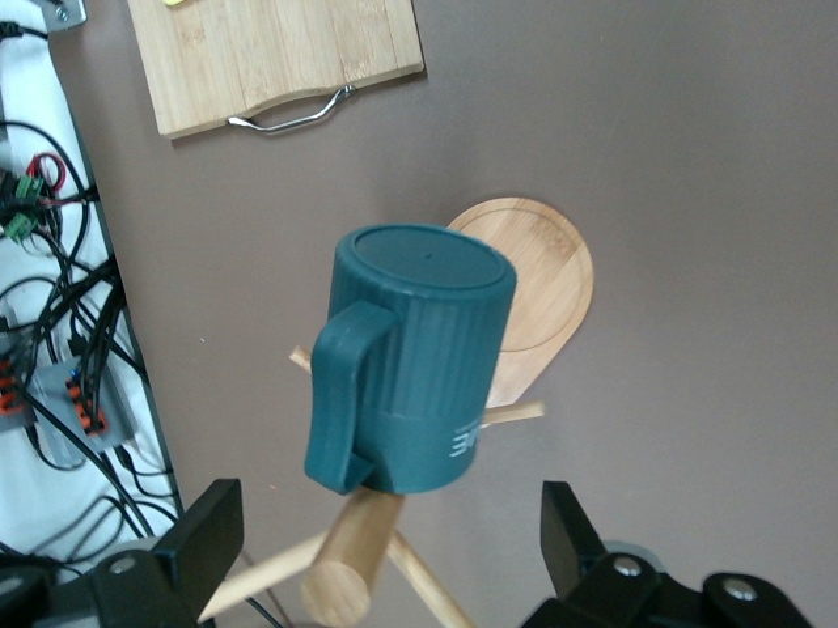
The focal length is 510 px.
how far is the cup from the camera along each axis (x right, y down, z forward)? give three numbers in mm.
-5, 9, 187

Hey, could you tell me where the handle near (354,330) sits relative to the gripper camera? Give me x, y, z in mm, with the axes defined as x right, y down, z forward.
-23, 4, 173

